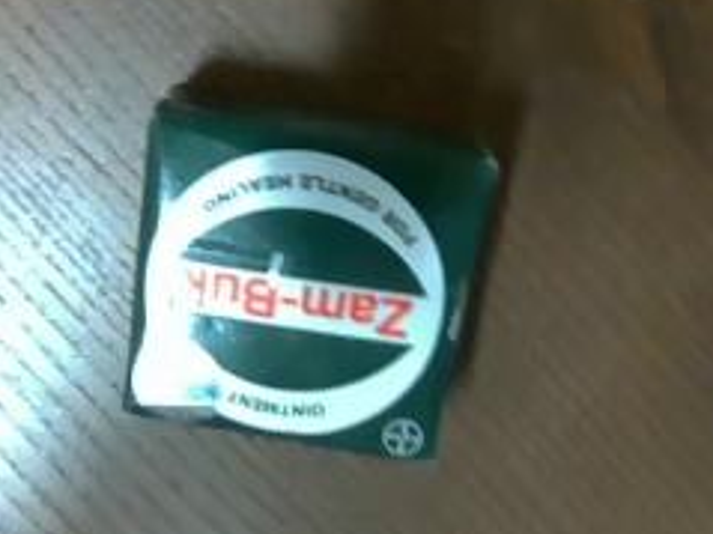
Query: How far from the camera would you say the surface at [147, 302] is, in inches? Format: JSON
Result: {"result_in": 7.1}
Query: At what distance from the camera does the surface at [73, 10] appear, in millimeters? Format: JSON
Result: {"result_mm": 191}
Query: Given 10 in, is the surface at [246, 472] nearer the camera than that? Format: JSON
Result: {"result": true}
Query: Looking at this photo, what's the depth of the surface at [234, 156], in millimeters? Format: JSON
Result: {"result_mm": 174}
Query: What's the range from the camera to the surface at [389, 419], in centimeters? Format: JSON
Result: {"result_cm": 18.9}
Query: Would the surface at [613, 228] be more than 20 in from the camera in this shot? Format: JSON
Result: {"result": false}
